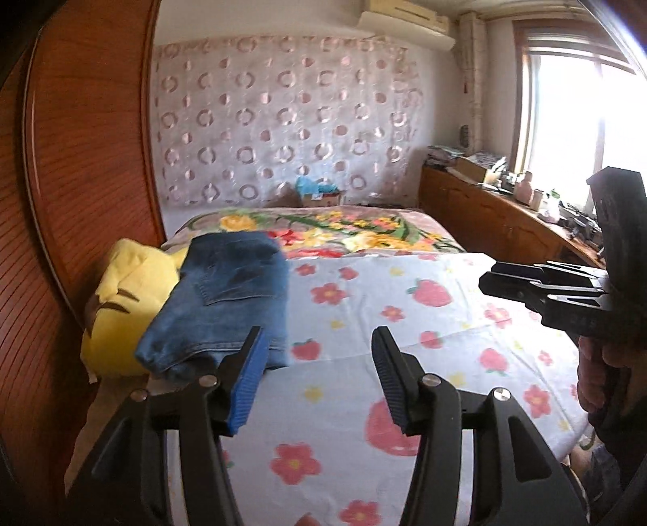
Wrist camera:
Seen from the camera, the strawberry-print sheet seen at (x=404, y=323) lies at a depth of 0.336 m.
From the viewpoint of this photo, the point at (x=168, y=108) is 1.382 m away.
distance from the point at (x=299, y=394) to the point at (x=213, y=253) is roughly 0.259 m
Looking through the camera, the yellow plush toy seen at (x=121, y=291) is about 0.430 m away.
From the lens, the point at (x=301, y=387) is about 0.247 m away.
Seen from the camera, of the point at (x=480, y=196) and the point at (x=435, y=138) the further one is the point at (x=435, y=138).
